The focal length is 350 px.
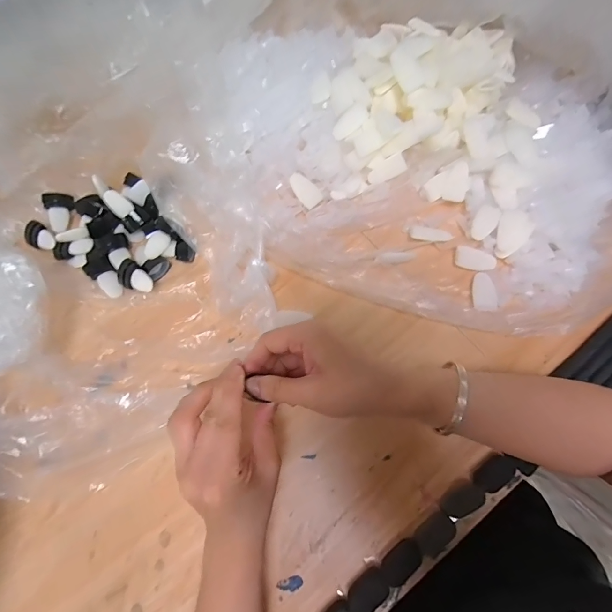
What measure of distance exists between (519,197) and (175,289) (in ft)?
1.32

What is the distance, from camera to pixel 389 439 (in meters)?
0.34

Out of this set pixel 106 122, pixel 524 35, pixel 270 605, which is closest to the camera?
pixel 270 605

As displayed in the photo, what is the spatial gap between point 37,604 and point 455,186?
23.29 inches

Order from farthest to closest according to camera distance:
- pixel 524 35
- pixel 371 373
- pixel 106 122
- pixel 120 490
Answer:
pixel 524 35, pixel 106 122, pixel 120 490, pixel 371 373

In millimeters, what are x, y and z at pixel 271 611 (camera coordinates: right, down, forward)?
(-31, 268, 304)

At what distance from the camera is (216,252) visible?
373 mm

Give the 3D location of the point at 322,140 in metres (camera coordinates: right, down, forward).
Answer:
(0.020, -0.202, 0.422)

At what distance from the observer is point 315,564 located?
31.2cm

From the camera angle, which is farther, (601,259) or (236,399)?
(601,259)

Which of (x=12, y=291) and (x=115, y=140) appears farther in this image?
(x=115, y=140)

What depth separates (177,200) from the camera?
15.06 inches

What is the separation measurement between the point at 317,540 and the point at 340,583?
3.8 cm

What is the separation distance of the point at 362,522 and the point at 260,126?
0.45 meters

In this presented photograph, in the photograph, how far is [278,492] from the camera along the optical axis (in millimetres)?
329

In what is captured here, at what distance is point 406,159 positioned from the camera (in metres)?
0.41

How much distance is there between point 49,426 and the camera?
1.105ft

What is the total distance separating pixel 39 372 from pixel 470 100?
0.55m

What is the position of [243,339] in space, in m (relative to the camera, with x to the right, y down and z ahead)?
(-0.069, 0.037, 0.383)

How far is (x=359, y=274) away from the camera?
0.38 meters

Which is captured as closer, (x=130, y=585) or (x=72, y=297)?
(x=130, y=585)

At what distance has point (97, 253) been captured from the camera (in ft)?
1.34

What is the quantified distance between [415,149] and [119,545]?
1.682ft
